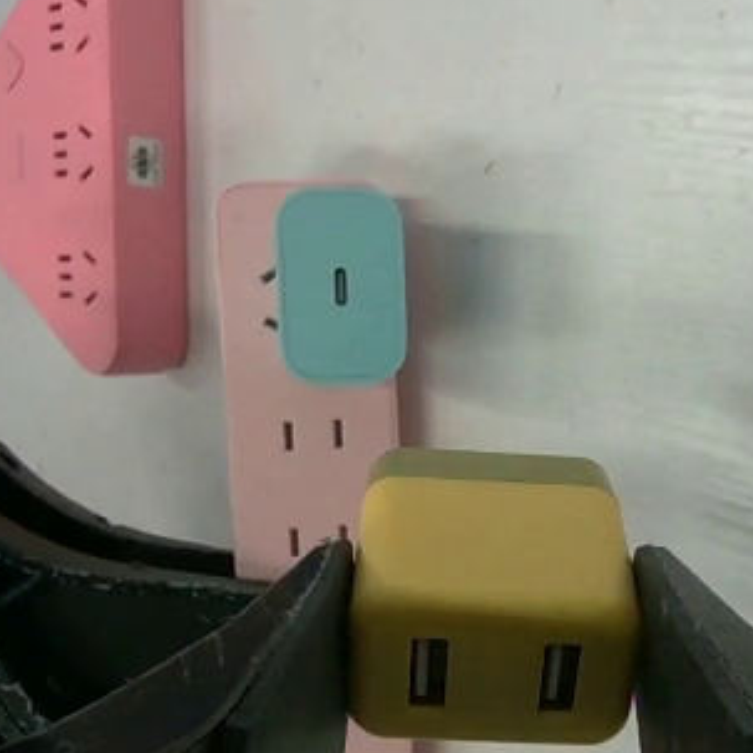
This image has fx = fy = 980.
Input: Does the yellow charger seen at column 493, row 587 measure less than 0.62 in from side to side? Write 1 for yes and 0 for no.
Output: 0
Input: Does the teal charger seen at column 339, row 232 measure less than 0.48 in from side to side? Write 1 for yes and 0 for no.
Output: 0
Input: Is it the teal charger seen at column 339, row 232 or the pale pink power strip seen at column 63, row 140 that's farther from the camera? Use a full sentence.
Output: Of the teal charger seen at column 339, row 232 and the pale pink power strip seen at column 63, row 140, the one farther from the camera is the pale pink power strip.
